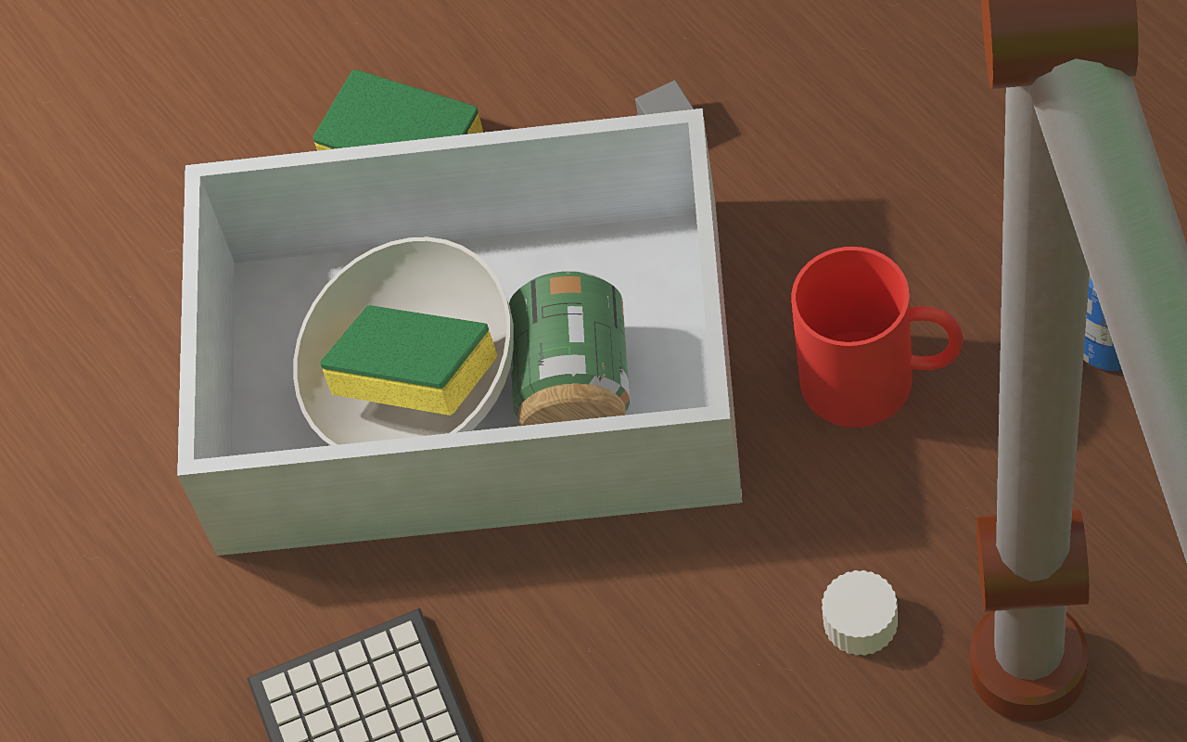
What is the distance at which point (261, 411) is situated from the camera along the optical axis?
2.143 meters

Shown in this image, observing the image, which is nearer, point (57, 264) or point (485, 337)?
point (485, 337)

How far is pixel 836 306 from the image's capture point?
2086mm

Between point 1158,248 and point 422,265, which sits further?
point 422,265

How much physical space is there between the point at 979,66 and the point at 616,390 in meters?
0.419

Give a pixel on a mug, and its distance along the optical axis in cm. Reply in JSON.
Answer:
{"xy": [853, 313], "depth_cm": 209.7}

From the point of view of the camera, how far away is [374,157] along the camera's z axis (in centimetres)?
210.6

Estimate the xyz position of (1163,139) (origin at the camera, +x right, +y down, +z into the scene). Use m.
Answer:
(0.428, -0.174, 2.180)

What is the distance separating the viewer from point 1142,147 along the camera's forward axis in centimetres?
131.0

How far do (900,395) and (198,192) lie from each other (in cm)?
52.8

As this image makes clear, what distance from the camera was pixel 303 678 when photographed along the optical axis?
6.596 ft

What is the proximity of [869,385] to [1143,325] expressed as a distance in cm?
72.1

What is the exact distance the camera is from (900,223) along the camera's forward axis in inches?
85.33

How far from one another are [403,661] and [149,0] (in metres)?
0.656

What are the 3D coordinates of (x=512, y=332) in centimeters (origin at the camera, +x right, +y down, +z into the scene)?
(-5.8, -2.7, 205.7)

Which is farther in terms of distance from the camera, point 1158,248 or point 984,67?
point 984,67

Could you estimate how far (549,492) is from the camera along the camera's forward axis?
2033 millimetres

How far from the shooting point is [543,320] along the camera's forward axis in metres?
2.059

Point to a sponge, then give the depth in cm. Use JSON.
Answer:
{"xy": [409, 359], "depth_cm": 206.5}
